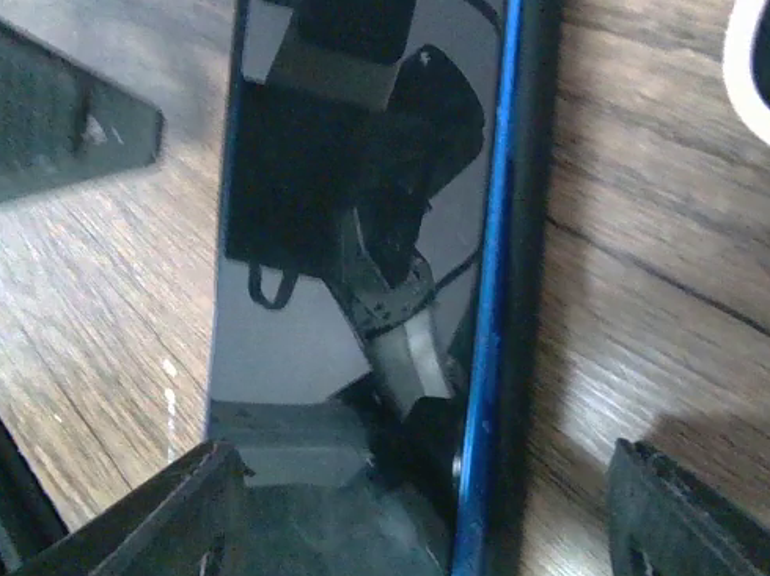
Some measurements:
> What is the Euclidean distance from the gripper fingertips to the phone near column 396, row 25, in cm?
7.6
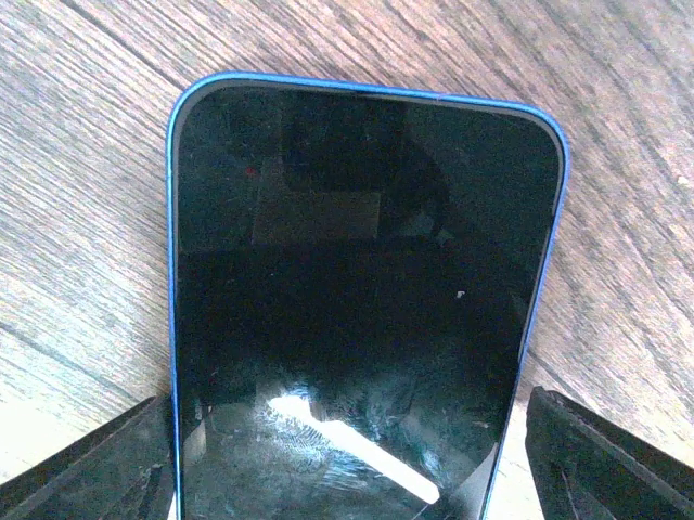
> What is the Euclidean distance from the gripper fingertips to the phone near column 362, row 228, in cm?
4.5
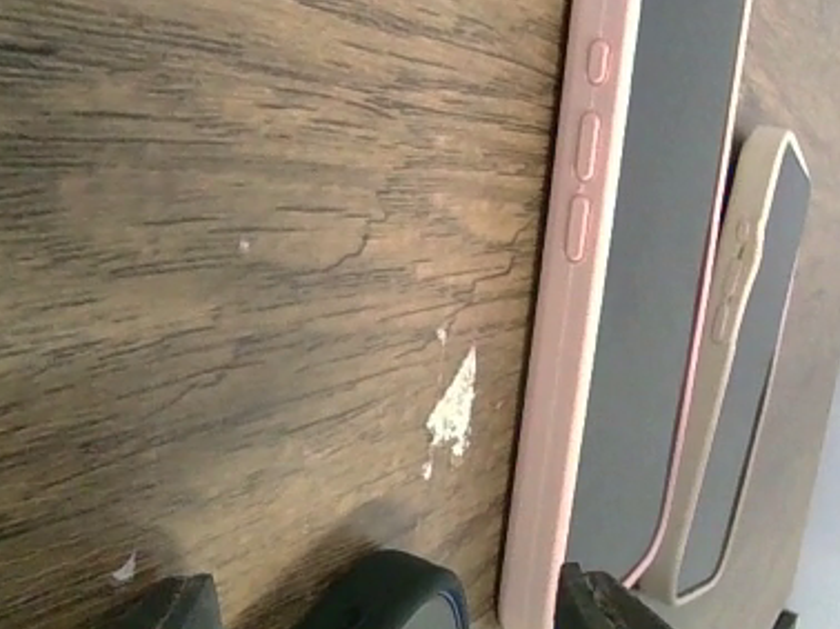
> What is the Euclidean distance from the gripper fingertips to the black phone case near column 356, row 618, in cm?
2.4
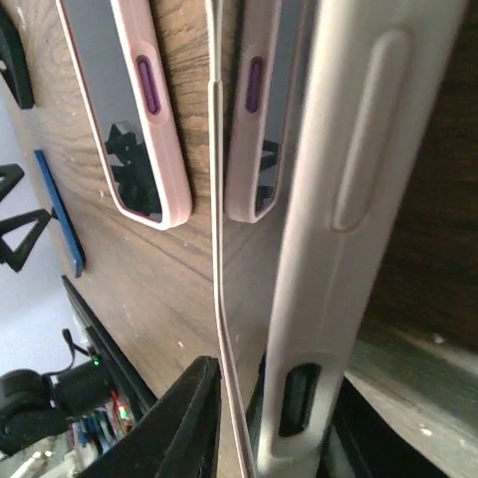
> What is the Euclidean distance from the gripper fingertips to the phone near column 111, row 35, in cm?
12.4
